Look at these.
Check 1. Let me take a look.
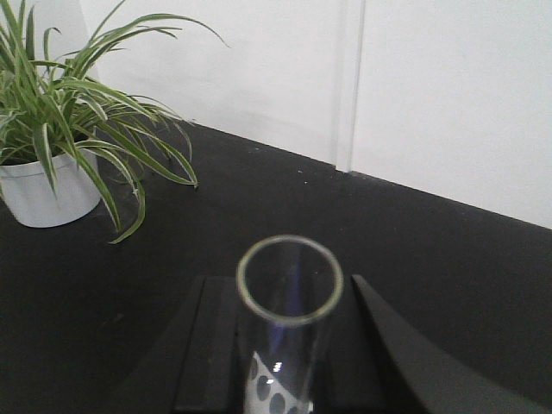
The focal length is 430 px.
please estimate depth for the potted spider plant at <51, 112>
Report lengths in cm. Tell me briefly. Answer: It's roughly 57.9 centimeters from the lens.
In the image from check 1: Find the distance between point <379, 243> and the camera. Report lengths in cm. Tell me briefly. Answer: It's about 66.0 centimeters away.
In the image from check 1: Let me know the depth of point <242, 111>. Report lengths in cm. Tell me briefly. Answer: I'd say 92.9 centimeters.
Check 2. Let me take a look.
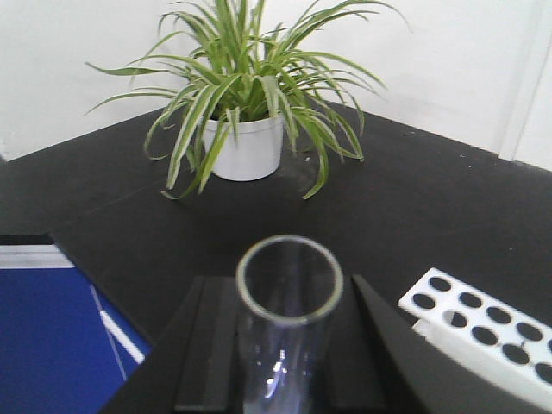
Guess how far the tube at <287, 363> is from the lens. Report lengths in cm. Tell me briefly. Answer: The tube at <287, 363> sits about 8.8 centimeters away.
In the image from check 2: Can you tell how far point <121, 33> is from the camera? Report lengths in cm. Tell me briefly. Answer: Roughly 93.6 centimeters from the viewpoint.
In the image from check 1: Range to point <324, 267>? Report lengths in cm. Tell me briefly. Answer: I'd estimate 9.6 centimeters.
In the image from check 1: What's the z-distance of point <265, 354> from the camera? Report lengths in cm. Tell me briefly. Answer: Looks like 8.9 centimeters.
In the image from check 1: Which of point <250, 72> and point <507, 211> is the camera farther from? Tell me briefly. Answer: My answer is point <250, 72>.
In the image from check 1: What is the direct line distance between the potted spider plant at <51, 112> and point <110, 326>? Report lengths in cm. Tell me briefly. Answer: Just about 29.5 centimeters.
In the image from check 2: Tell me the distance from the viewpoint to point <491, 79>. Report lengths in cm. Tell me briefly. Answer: About 83.0 centimeters.
